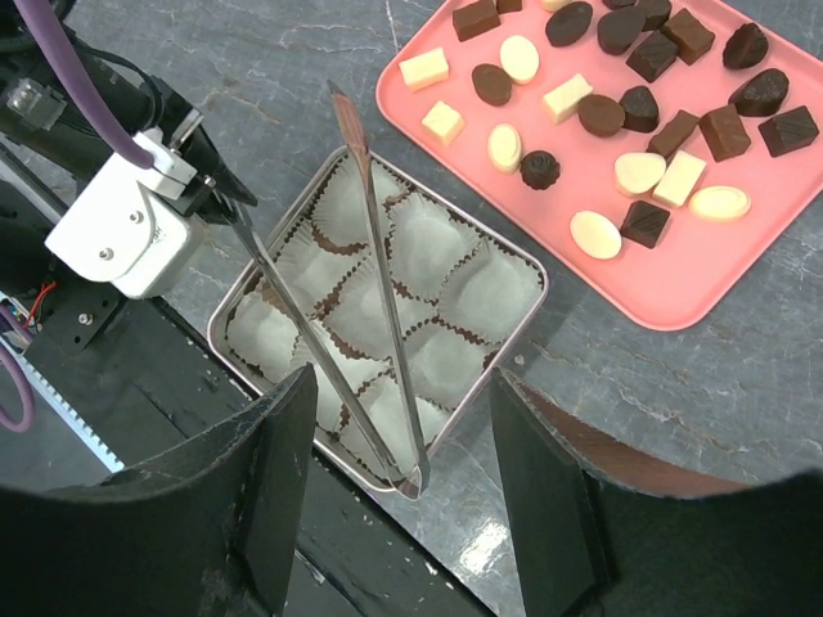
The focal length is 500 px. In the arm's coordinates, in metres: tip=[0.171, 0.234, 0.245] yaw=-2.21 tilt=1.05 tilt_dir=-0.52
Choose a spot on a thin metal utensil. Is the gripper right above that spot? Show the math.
Thin metal utensil: pixel (238, 215)
Going straight down, the gripper lands at: (466, 390)
Error right in the image ≈ -0.153 m
Error up in the image ≈ 0.123 m
Image right, in the arm's axes = (cos(yaw), sin(yaw)) = (cos(-2.21), sin(-2.21)) = (-0.597, -0.803)
Image up, in the arm's axes = (-sin(yaw), cos(yaw)) = (0.803, -0.597)
Move = error right * image right + error up * image up = -0.153 * (-0.597, -0.803) + 0.123 * (0.803, -0.597) = (0.190, 0.049) m
New position = tip + move = (0.171, 0.234) + (0.190, 0.049) = (0.361, 0.283) m
Length of the move = sqrt(0.190^2 + 0.049^2) = 0.196 m
Lined up (within 0.02 m)? 0.196 >= 0.02, so no
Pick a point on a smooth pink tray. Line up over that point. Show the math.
Smooth pink tray: pixel (666, 286)
Going straight down, the gripper lands at: (466, 390)
Error right in the image ≈ 0.141 m
Error up in the image ≈ 0.071 m
Image right, in the arm's axes = (cos(yaw), sin(yaw)) = (cos(-2.21), sin(-2.21)) = (-0.597, -0.803)
Image up, in the arm's axes = (-sin(yaw), cos(yaw)) = (0.803, -0.597)
Move = error right * image right + error up * image up = 0.141 * (-0.597, -0.803) + 0.071 * (0.803, -0.597) = (-0.027, -0.156) m
New position = tip + move = (0.171, 0.234) + (-0.027, -0.156) = (0.144, 0.078) m
Length of the move = sqrt((-0.027)^2 + (-0.156)^2) = 0.158 m
Lined up to begin with (within 0.02 m)? 0.158 >= 0.02, so no
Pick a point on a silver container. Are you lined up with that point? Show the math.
Silver container: pixel (219, 321)
Going straight down, the gripper lands at: (466, 390)
Error right in the image ≈ -0.179 m
Error up in the image ≈ 0.051 m
Image right, in the arm's axes = (cos(yaw), sin(yaw)) = (cos(-2.21), sin(-2.21)) = (-0.597, -0.803)
Image up, in the arm's axes = (-sin(yaw), cos(yaw)) = (0.803, -0.597)
Move = error right * image right + error up * image up = -0.179 * (-0.597, -0.803) + 0.051 * (0.803, -0.597) = (0.148, 0.113) m
New position = tip + move = (0.171, 0.234) + (0.148, 0.113) = (0.319, 0.347) m
Length of the move = sqrt(0.148^2 + 0.113^2) = 0.186 m
Lined up (within 0.02 m)? 0.186 >= 0.02, so no
